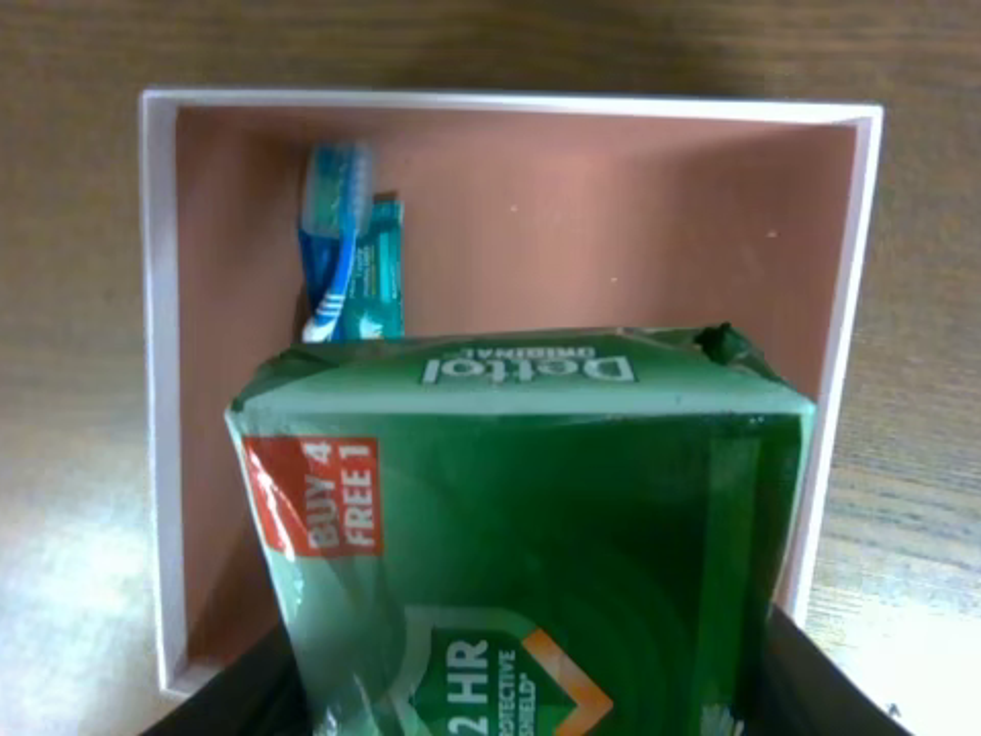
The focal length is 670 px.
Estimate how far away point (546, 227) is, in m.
0.255
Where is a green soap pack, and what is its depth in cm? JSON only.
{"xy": [524, 489], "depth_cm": 5.8}
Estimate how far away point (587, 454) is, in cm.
5.8
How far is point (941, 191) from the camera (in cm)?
22.6
